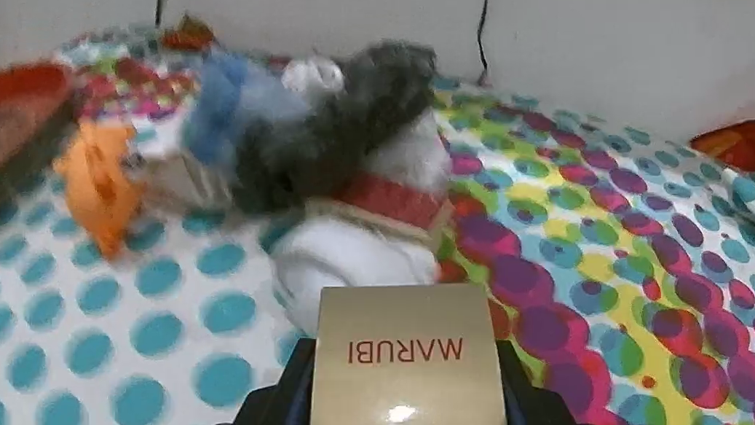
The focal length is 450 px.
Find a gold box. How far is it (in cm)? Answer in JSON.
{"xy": [408, 372], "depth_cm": 9.9}
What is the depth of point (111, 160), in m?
0.18
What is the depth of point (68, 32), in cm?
49.4
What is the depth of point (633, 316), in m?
0.20
